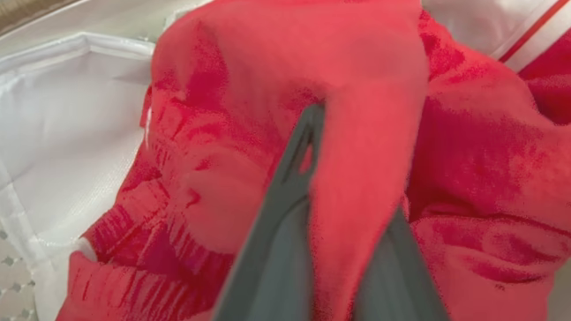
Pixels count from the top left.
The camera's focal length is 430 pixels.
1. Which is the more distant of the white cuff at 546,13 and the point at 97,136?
The point at 97,136
